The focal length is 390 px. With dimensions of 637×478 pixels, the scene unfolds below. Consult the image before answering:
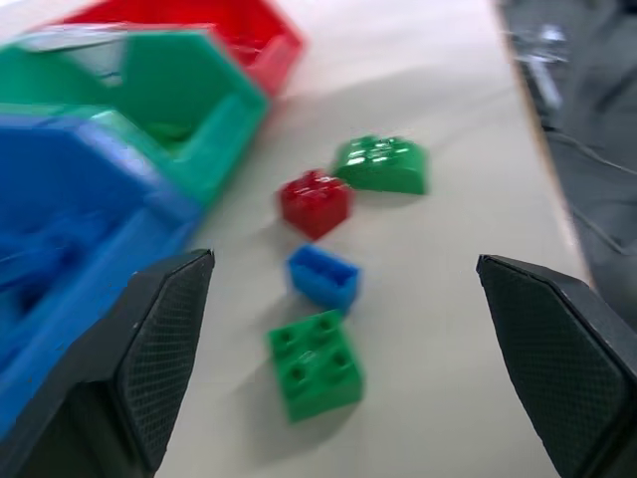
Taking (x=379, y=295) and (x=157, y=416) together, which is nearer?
(x=157, y=416)

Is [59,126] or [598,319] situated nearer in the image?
[598,319]

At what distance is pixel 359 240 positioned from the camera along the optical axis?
0.225 m

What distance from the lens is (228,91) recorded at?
28.1 centimetres

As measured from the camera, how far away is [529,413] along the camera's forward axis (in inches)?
3.13

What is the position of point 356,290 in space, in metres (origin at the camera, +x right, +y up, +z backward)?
(0.018, -0.024, -0.186)

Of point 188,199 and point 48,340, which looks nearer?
point 48,340

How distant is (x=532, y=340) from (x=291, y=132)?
262 mm

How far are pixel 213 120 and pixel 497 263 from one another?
198 mm

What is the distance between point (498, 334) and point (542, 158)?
0.218 metres

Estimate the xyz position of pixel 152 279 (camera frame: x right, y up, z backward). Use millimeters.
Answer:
(-32, -8, -76)

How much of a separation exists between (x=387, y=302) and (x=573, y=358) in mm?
125

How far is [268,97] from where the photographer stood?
0.956 feet

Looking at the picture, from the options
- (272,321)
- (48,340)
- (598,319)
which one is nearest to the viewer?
(598,319)

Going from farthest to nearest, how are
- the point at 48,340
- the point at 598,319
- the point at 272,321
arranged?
the point at 272,321, the point at 48,340, the point at 598,319

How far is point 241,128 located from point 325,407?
0.183 metres

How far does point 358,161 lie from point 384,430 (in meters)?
0.155

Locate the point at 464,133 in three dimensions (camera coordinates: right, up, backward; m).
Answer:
(0.110, 0.080, -0.296)

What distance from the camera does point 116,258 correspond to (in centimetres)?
16.4

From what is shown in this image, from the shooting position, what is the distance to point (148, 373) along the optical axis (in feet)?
0.212

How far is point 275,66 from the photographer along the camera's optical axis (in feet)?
1.035

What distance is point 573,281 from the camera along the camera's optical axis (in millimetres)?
77

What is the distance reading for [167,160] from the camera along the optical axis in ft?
0.651
